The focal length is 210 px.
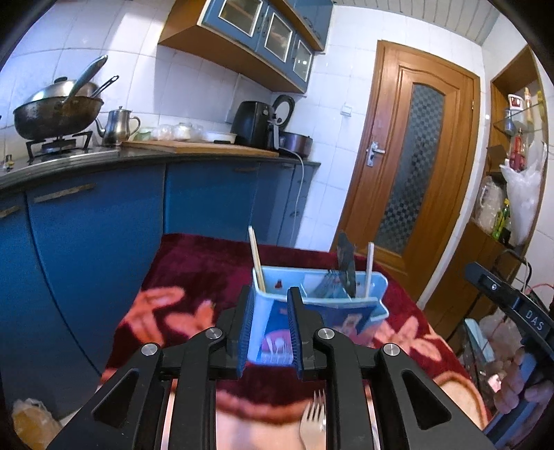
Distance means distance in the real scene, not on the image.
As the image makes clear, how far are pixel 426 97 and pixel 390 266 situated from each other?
131.8 cm

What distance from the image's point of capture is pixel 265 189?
39.88 inches

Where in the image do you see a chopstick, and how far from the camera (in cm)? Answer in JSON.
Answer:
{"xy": [256, 260], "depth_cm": 24.9}

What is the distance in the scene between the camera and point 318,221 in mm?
1661

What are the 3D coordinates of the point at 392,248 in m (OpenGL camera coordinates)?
(0.906, -0.089, -1.431)

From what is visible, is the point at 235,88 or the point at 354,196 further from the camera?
the point at 354,196

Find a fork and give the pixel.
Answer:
(312, 421)

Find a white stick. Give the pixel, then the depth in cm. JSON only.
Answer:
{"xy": [369, 268], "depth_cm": 28.4}

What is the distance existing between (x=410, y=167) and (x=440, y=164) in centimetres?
23.8

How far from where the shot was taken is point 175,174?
0.538 meters

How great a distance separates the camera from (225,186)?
0.750 metres

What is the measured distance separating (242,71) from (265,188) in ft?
2.779

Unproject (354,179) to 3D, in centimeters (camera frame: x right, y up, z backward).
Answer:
(58.9, 40.9, -141.7)

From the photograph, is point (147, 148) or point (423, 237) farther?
point (423, 237)

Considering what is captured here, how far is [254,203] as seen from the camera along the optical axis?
978mm

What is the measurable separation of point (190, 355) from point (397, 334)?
42.1cm

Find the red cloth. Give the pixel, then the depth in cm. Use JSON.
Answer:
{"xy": [194, 267], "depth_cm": 40.0}

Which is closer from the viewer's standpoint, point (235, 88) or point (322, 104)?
point (235, 88)

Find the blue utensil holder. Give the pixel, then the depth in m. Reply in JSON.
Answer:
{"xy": [346, 312], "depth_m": 0.212}

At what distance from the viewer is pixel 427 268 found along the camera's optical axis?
1.302 m

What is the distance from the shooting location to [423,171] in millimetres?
1162

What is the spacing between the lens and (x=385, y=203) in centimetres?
135.4
